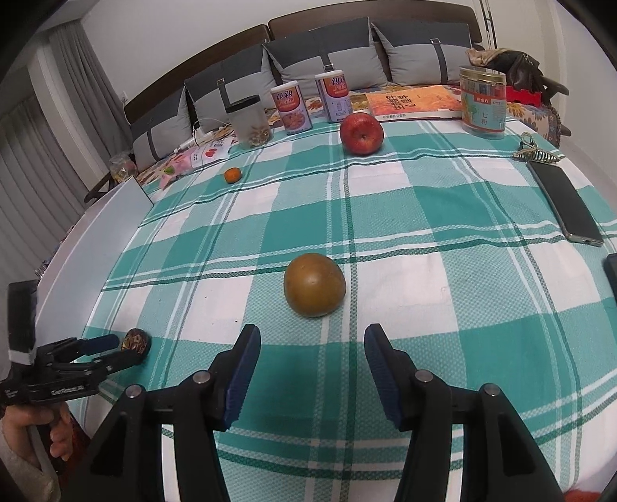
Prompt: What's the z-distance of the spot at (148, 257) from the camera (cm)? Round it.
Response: 35

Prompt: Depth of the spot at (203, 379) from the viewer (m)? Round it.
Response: 0.07

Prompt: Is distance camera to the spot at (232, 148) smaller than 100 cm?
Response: Yes

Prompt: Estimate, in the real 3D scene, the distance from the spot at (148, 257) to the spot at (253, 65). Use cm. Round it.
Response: 125

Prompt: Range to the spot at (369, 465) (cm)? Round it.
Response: 10

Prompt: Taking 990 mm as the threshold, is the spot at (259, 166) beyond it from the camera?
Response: No

